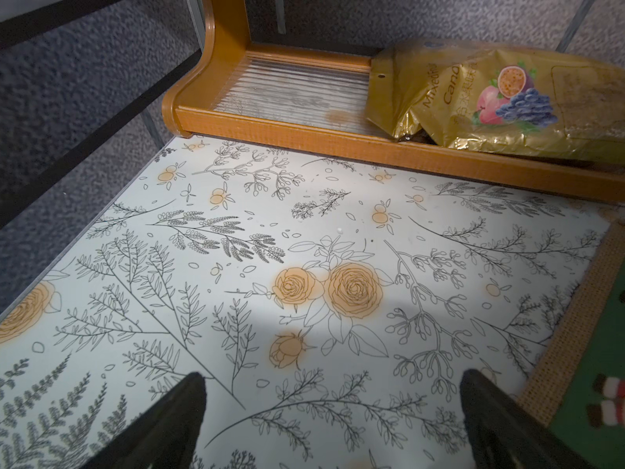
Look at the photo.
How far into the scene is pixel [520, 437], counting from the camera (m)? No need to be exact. 0.06
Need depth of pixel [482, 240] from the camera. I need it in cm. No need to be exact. 20
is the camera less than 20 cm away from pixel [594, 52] No
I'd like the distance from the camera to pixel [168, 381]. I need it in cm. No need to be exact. 15
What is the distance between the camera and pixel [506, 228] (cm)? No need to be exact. 20
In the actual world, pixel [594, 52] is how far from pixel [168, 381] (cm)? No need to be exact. 52
